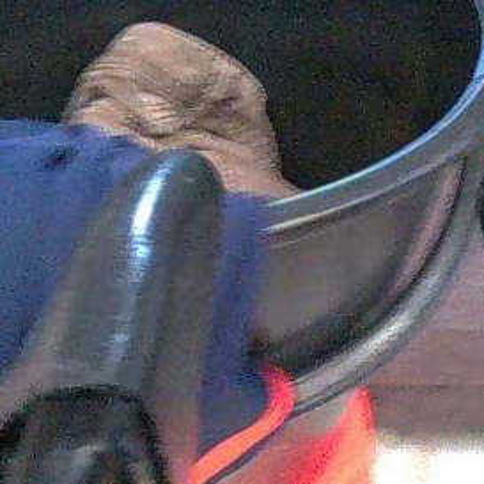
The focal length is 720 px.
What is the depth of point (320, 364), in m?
0.23
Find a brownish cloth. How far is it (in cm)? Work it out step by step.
Position in the image: (160, 87)
Edges: (92, 62), (275, 139)
Size in the image = √((275 − 92)² + (139 − 62)²) = 199 px
Real size ≈ 12.1 cm
Depth = focal length × real size ÷ size in the image = 720 × 12.1 ÷ 199 = 43.8 cm
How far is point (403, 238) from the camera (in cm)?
21.9
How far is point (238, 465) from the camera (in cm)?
20.5
